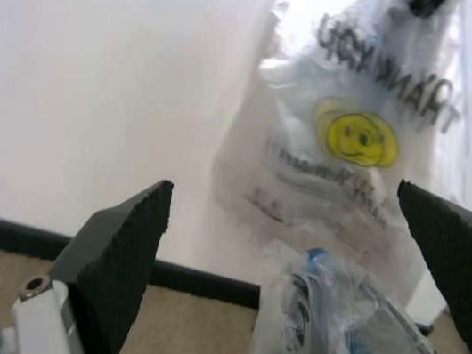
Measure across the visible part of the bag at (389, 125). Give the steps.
Real span ≈ 29.8 cm
Edges: (255, 74), (466, 155)
Span in pixels = √((466 − 255)² + (155 − 74)²) = 226 px
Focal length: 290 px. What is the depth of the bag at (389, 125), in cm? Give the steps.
Depth = focal length × real span ÷ span in pixels = 290 × 29.8 ÷ 226 = 38.2 cm
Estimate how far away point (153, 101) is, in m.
0.416
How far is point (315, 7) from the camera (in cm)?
36.3
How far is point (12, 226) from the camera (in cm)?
46.9
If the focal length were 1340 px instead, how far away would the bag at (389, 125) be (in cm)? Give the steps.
Depth = focal length × real span ÷ span in pixels = 1340 × 29.8 ÷ 226 = 176.7 cm
